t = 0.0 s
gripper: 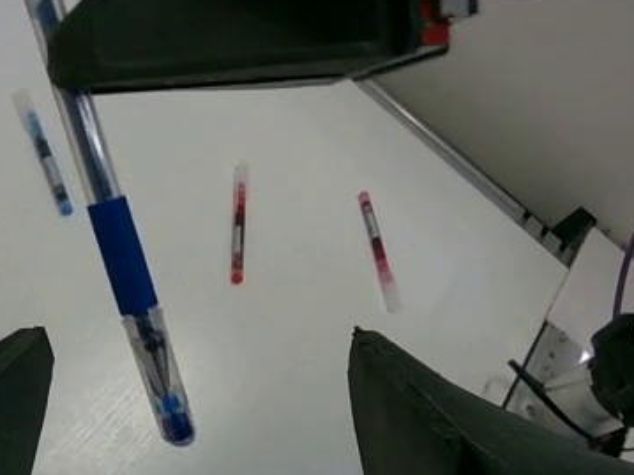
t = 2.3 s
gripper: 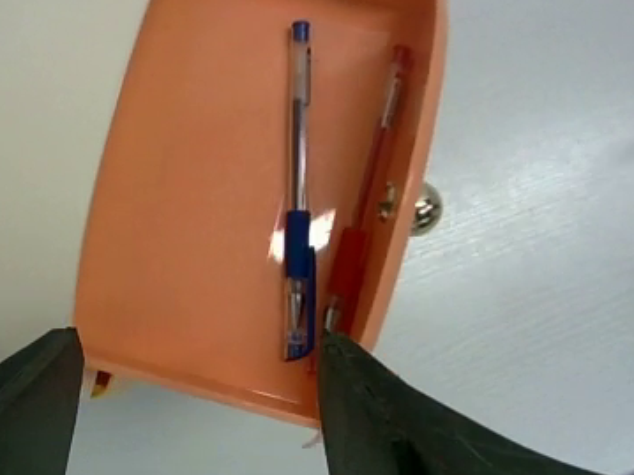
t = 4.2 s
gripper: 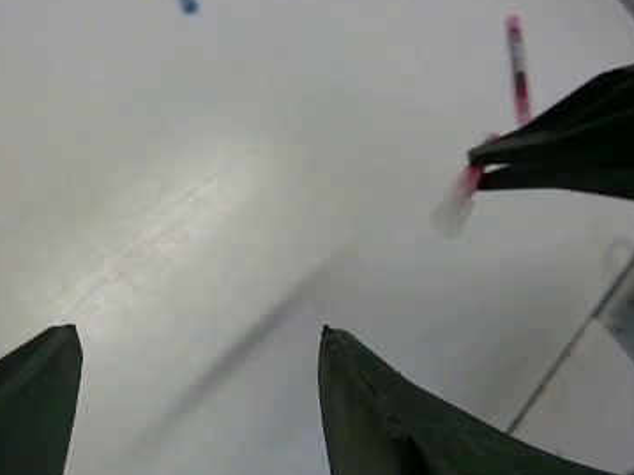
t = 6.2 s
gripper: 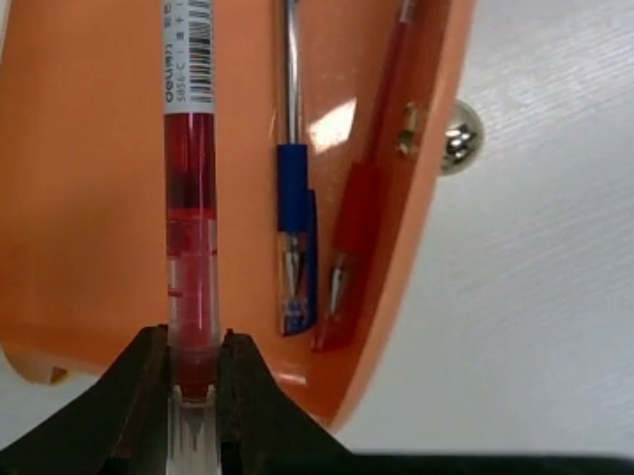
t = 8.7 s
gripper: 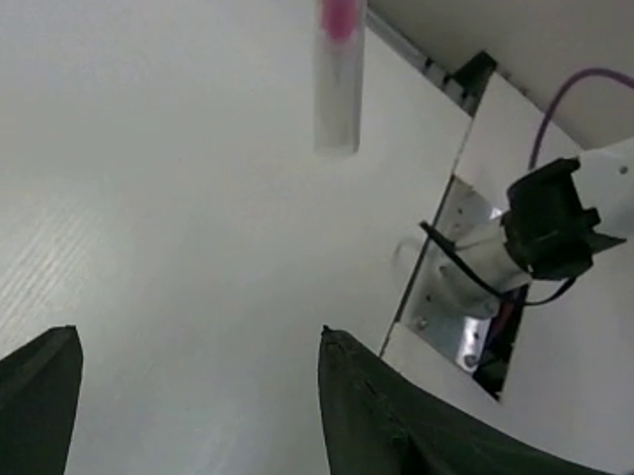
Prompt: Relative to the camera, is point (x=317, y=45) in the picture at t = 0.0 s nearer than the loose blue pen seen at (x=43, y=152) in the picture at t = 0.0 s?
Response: yes

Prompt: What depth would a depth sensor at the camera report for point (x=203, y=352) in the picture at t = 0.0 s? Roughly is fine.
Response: roughly 577 mm

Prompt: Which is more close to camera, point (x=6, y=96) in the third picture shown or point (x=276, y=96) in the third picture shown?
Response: point (x=6, y=96) in the third picture shown

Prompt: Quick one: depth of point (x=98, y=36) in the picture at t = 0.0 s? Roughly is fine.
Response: roughly 155 mm

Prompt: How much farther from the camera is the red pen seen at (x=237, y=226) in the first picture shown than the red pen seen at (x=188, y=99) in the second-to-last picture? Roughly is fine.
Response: 540 mm

